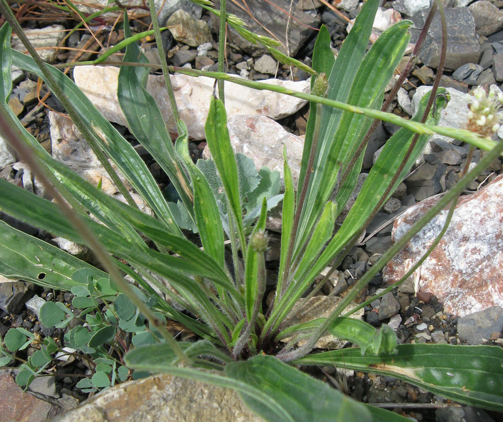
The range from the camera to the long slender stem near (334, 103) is 228 mm.
